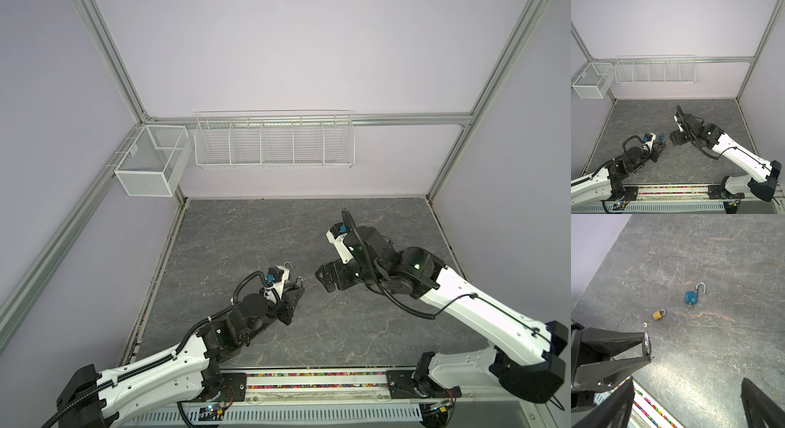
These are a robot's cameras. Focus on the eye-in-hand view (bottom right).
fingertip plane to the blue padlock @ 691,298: 30.0 cm.
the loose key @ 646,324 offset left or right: Left: 13.6 cm.
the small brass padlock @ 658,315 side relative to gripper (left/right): Left.
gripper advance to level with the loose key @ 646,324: 29.8 cm.
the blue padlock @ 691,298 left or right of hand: Right.
